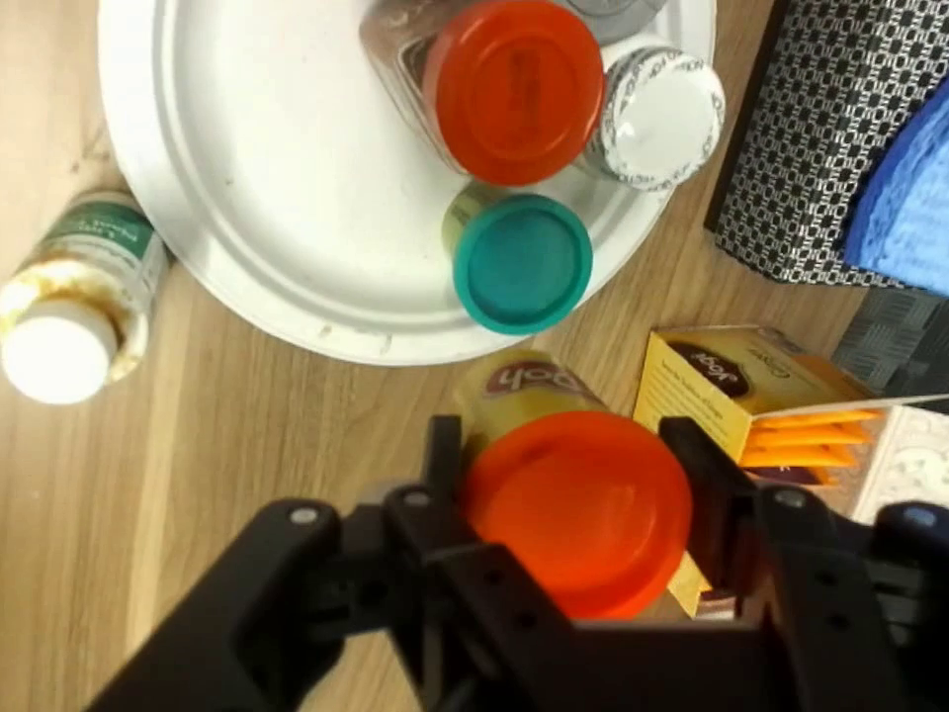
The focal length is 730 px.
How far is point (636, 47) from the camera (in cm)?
21.1
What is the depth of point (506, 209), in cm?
24.4
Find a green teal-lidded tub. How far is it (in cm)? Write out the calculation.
Pixel: (523, 265)
Edge pixels: (453, 264), (592, 264)
Size in pixels = 592 - 453 = 139 px
True size ≈ 5.1 cm
Depth = focal length · true size / size in pixels = 730 · 5.1 / 139 = 26.8 cm
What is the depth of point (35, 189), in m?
0.262
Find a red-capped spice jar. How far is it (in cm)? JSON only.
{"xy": [515, 90], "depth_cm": 17.4}
